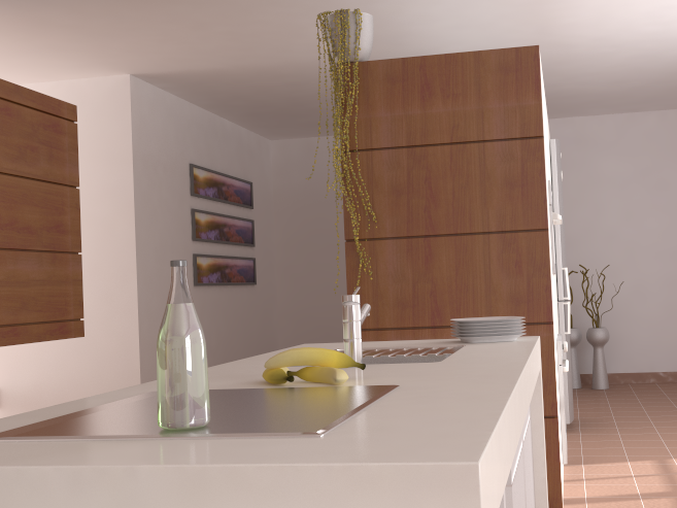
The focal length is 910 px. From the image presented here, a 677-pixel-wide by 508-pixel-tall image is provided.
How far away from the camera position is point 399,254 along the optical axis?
159 inches

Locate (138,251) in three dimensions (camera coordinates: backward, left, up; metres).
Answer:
(-6.25, 1.34, 0.01)

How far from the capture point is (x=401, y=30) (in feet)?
17.7

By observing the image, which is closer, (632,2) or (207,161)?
(632,2)

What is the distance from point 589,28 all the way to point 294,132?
12.5ft

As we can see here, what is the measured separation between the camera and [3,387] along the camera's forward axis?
6.42 m

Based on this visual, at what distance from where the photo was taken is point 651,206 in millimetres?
8251

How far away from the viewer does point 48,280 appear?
4499 mm

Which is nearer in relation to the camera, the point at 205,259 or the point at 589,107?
the point at 205,259

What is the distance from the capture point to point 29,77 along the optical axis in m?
6.27

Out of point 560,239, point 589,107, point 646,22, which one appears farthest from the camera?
point 589,107

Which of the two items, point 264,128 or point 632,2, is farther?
point 264,128

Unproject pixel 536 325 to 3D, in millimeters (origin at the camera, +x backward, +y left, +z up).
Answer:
(-3874, -848, -305)

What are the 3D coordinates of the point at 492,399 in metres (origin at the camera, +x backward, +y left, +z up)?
(-1.44, -0.24, -0.23)

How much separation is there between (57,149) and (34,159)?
0.71 feet

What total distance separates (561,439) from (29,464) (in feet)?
11.9

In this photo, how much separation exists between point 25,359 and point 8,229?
95.6 inches

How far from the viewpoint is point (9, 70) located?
6.06 meters

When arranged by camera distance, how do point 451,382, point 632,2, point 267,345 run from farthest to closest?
1. point 267,345
2. point 632,2
3. point 451,382

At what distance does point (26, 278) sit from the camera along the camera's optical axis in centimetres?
432

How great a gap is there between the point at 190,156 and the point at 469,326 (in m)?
4.74

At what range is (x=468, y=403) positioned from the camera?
4.61 feet

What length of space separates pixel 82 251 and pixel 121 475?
548 centimetres
